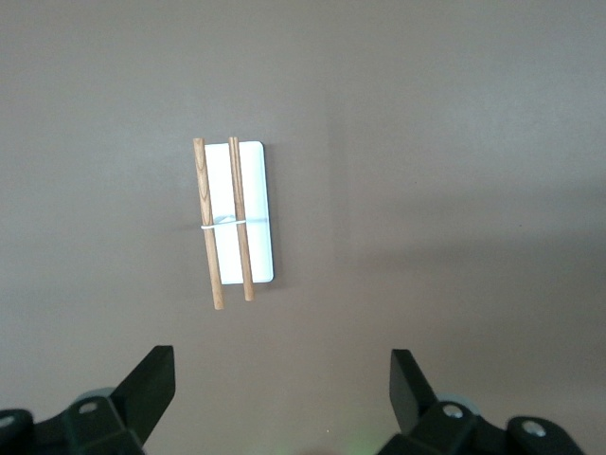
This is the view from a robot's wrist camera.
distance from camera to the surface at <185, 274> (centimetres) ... 65
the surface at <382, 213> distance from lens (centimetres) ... 62
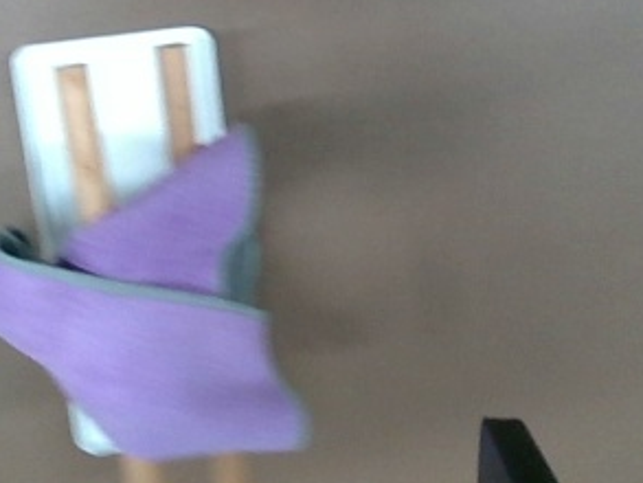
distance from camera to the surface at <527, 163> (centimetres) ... 53
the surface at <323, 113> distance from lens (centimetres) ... 49
